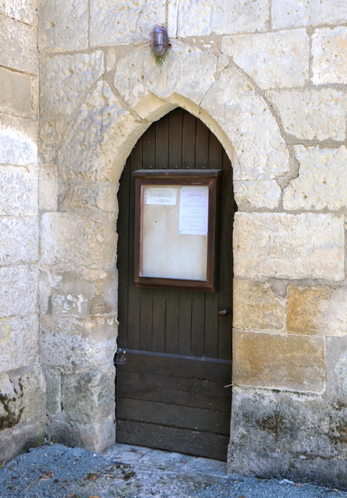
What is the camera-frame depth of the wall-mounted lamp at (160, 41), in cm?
279.3
